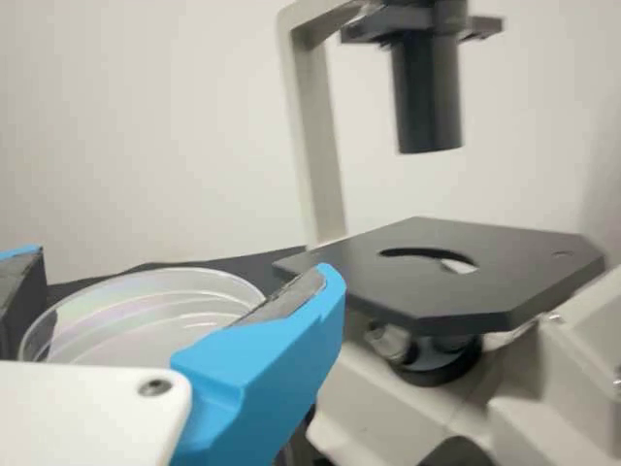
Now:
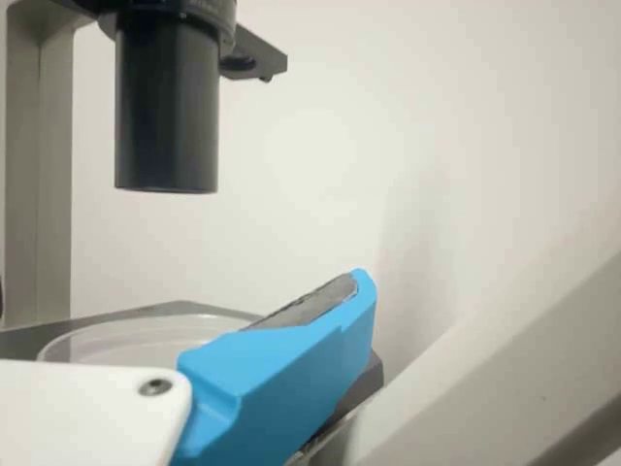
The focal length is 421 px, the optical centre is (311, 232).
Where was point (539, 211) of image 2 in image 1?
out of view
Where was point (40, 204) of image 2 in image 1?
[328, 213]
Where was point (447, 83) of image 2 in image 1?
out of view
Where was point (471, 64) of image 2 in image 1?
out of view
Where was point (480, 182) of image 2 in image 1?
out of view
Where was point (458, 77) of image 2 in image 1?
out of view
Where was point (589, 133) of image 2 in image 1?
out of view
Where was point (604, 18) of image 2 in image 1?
out of view
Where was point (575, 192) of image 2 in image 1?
out of view
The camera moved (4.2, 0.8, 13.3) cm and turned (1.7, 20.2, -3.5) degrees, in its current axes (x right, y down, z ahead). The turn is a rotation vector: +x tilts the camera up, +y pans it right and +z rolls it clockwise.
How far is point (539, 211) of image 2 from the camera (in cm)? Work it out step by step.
Match in image 1: out of view, so can't triangulate
Estimated depth ≈ 34.1 cm
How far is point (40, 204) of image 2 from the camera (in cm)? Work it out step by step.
Match in image 1: (328, 213)
Lens distortion: small
Corrected for the turn = (328, 213) rotated by (-1.7, -20.2, 3.5) degrees = (176, 221)
Shift in x = 176 − 40 = 136 px
Pixels from centre = 176 − 311 = -135 px
Depth = (focal length × move right − pixels from centre × move ahead) ÷ shift = (421 × 4.2 − (-135) × 13.3) ÷ 136 = (1768.2 − (-1795.5)) ÷ 136 = 3563.7 ÷ 136 = 26.2 cm
